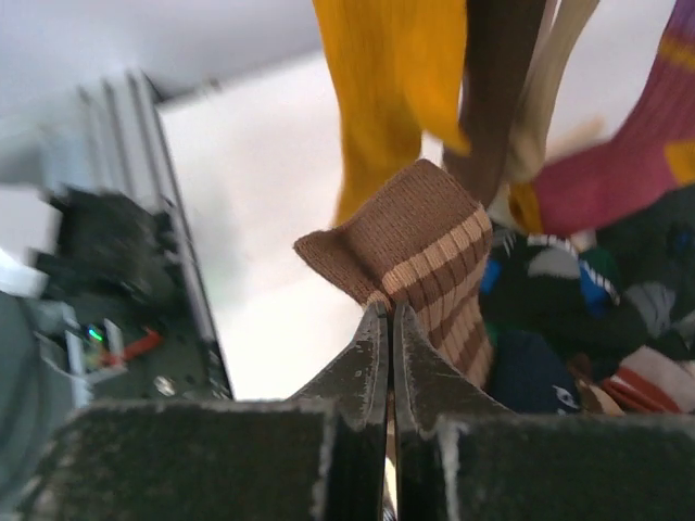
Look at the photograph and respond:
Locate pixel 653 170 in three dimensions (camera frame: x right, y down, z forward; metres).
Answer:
(0.221, -0.065, 0.316)

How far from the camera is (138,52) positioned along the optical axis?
1.939 ft

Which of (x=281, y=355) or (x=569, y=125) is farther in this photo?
(x=569, y=125)

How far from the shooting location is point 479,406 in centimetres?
7.4

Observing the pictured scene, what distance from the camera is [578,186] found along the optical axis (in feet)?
1.186

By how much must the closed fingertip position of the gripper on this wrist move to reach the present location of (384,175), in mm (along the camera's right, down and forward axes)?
(11, -74, 163)

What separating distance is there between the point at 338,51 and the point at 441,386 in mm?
188

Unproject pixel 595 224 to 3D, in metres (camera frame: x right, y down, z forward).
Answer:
(0.207, -0.030, 0.370)

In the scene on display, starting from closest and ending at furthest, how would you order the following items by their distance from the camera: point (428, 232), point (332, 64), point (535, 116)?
point (428, 232), point (332, 64), point (535, 116)

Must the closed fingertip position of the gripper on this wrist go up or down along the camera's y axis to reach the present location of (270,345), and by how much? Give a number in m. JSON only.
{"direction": "down", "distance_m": 0.062}

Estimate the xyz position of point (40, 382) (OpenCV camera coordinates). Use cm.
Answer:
(-28.0, 11.2, 45.8)

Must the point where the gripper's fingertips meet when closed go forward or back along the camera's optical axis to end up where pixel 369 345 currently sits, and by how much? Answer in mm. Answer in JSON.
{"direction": "back", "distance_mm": 42}

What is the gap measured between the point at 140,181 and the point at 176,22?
0.198 m

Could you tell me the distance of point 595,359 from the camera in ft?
0.893

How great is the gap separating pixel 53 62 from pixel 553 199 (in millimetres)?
571

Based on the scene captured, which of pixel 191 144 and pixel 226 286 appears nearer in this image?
pixel 226 286

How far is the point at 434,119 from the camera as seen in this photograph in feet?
0.801

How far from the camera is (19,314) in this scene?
1.597 ft

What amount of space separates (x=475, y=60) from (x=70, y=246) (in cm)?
28.9

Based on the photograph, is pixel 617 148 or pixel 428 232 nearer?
pixel 428 232

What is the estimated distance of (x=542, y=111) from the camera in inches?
10.91

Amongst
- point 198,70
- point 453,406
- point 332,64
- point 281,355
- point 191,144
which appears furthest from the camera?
point 198,70

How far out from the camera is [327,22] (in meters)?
0.212

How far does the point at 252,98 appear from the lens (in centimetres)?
57.1

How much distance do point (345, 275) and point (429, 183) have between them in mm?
44

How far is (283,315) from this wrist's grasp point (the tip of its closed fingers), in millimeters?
314

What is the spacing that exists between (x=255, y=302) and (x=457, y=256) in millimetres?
341
